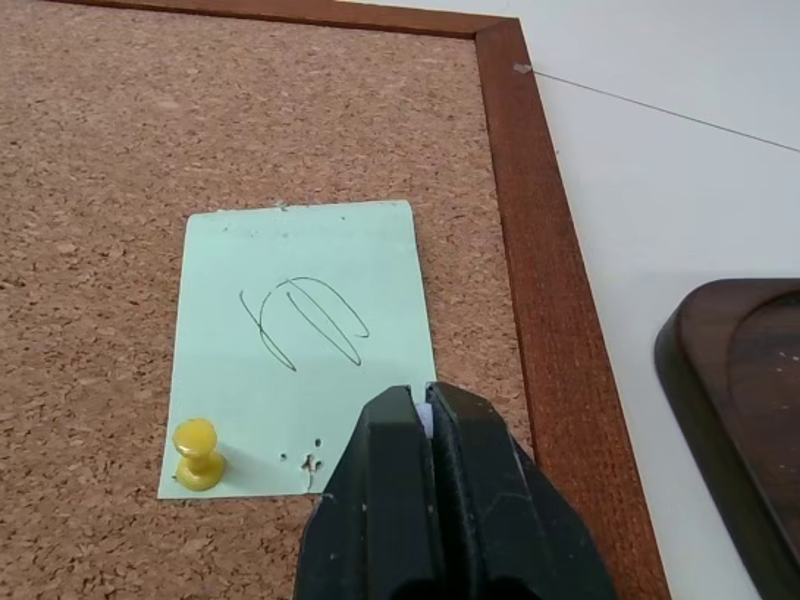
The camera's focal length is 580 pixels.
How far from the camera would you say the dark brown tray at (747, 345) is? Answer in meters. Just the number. 0.126
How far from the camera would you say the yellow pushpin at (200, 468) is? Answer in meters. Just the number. 0.094
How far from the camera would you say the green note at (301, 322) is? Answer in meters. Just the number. 0.116
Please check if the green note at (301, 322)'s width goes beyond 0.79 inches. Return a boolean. True
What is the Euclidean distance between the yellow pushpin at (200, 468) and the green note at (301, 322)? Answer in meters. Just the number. 0.036
